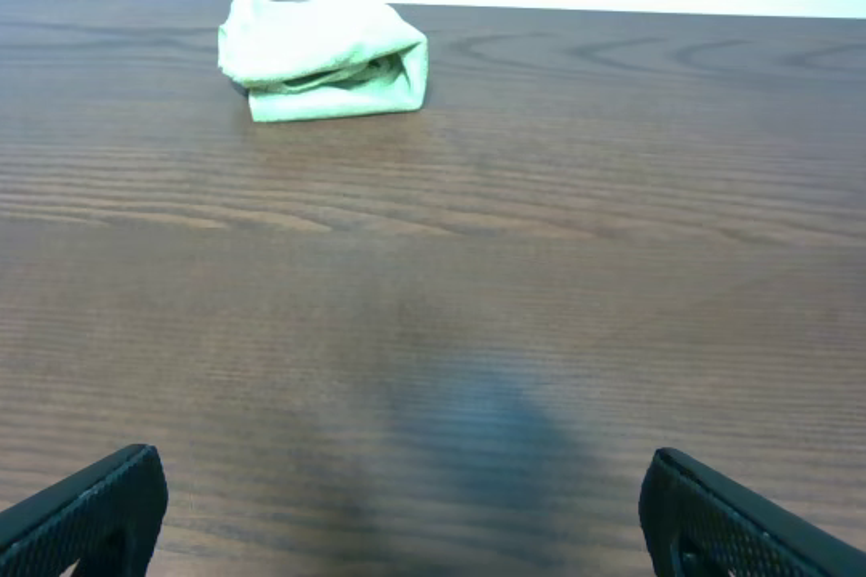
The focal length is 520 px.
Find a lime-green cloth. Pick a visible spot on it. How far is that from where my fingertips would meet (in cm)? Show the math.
Where the fingertips would meet: at (392, 473), depth ~ 9.5 cm
Lime-green cloth: at (324, 56), depth ~ 35.8 cm
Forward = object depth - fingertip depth = 35.8 - 9.5 = 26.3 cm
Right of the fingertips ~ -4.9 cm
Down from the fingertips ~ -19.4 cm
Straight-line distance = sqrt(forward**2 + right**2 + down**2) = sqrt(26.3**2 + (-4.9)**2 + (-19.4)**2) = 33.0 cm
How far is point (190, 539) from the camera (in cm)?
19.9
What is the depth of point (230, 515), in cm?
20.5
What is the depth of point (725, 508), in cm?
7.1
